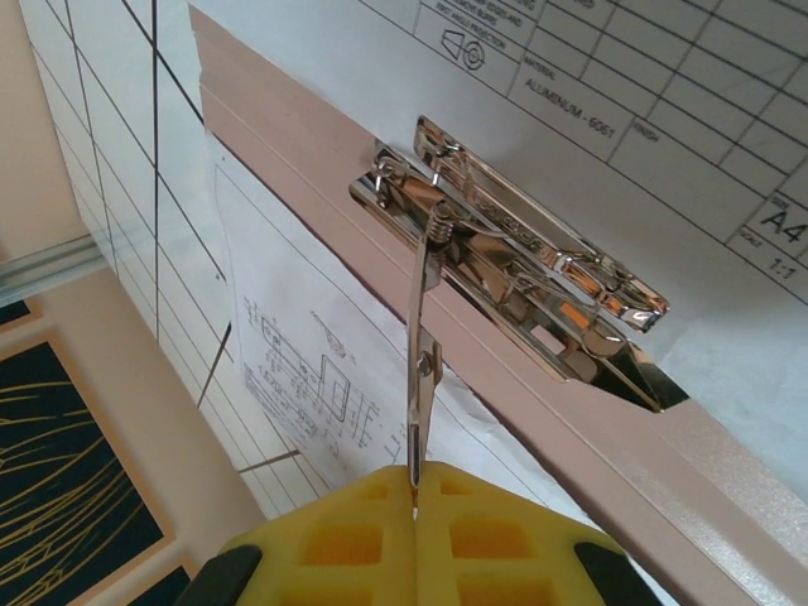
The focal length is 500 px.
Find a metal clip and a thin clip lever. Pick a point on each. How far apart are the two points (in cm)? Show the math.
Metal clip: at (562, 299), depth ≈ 11.2 cm
Thin clip lever: at (431, 246), depth ≈ 12.4 cm
Offset in the image plane ≈ 3.2 cm
Depth offset = 12.4 - 11.2 = 1.2 cm
Total distance = √(offset in the image plane² + depth offset²) = √(3.2² + 1.2²) = 3.4 cm
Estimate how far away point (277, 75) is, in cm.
16.1
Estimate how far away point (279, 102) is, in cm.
16.8
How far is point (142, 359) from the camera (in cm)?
70.4
